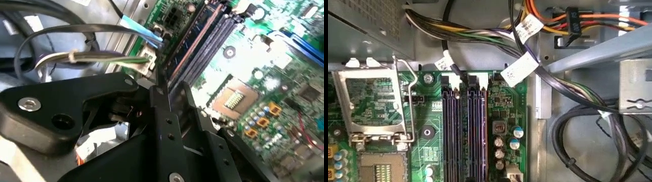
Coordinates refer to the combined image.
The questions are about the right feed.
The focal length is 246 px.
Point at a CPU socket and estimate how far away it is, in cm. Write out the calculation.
Position in the image: (381, 172)
Edge pixels: (360, 177), (407, 177)
Span in the image = 407 - 360 = 47 px
Real span ~ 3.9 cm
Distance = focal length * real span / span in the image = 246 * 3.9 / 47 = 20.4 cm
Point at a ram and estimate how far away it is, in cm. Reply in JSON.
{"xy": [485, 145], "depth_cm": 18.5}
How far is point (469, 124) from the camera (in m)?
0.193
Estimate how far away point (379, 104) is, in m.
0.199
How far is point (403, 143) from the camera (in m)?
0.199
